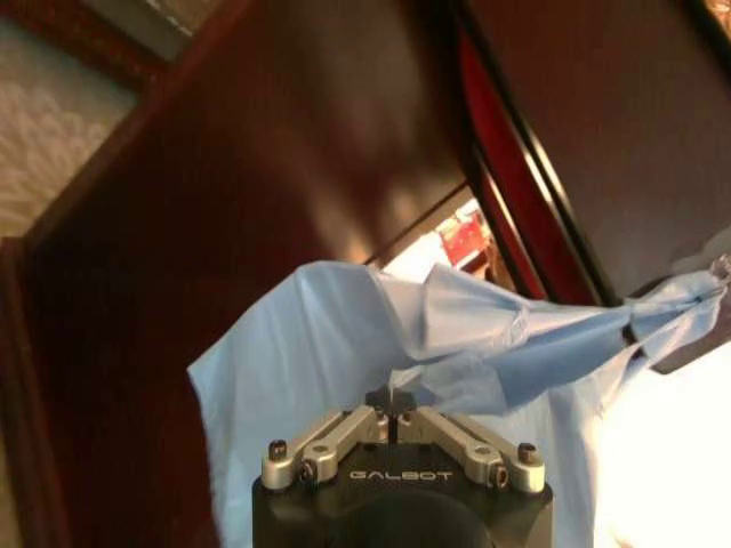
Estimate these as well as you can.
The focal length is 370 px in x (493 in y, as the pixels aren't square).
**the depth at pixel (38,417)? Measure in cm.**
45.1

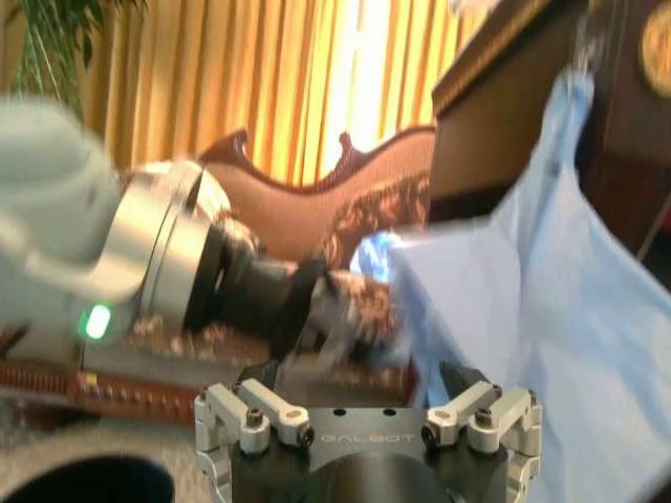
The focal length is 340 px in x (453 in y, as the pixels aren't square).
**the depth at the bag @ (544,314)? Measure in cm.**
23.9

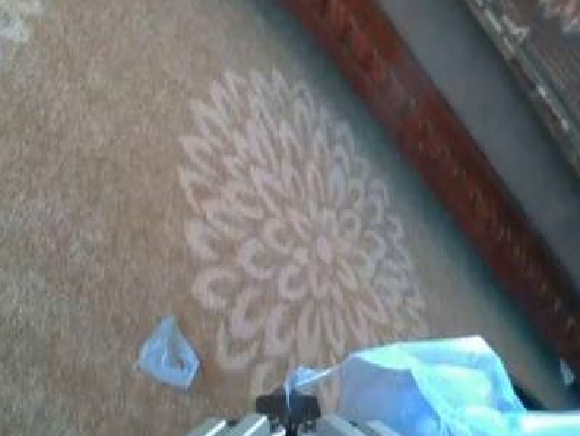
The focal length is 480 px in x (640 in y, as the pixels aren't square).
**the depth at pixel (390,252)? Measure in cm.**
74.9

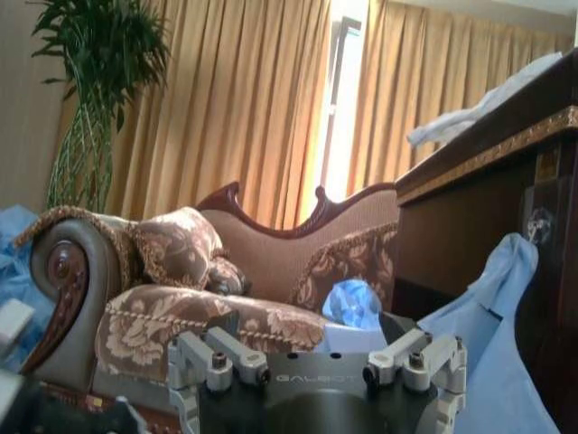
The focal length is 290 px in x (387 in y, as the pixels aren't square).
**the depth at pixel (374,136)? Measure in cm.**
253.0

